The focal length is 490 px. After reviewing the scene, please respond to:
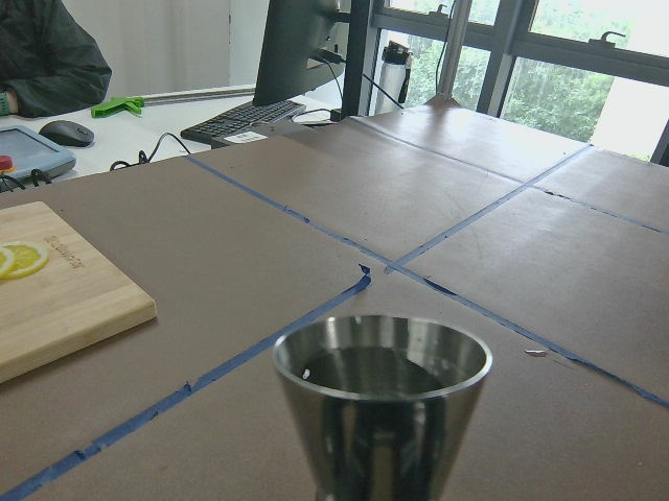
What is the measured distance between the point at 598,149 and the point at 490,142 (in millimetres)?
260

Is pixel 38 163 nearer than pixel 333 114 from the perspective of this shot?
Yes

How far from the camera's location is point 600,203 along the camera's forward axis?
0.788 meters

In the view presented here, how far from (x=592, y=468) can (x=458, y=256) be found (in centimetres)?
28.3

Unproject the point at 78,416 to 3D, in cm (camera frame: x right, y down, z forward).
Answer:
(-17.1, 10.9, 32.3)

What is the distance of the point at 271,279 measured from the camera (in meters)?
0.490

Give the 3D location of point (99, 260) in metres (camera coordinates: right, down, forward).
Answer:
(-0.218, 0.007, 0.450)

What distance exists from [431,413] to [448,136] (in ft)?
3.250

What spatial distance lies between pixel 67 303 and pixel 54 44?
1.068 metres

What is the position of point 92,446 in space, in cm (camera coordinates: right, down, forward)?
(-15.3, 12.2, 30.6)

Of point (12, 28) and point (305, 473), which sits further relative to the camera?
point (12, 28)

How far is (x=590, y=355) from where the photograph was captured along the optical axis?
44.4cm

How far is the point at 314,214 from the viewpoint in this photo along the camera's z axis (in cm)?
62.8

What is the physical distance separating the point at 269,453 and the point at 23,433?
0.513 feet

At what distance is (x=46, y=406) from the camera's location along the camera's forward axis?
32.7 cm

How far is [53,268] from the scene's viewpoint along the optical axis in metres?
0.429

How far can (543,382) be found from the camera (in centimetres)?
40.5

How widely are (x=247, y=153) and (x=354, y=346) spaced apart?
69.7 centimetres

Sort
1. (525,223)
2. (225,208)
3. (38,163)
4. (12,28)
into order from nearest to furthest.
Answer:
(225,208) < (525,223) < (38,163) < (12,28)

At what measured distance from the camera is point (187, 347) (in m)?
0.392

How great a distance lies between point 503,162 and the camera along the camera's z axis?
0.907 metres

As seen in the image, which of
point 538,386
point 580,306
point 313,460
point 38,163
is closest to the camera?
point 313,460

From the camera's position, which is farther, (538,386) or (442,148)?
(442,148)
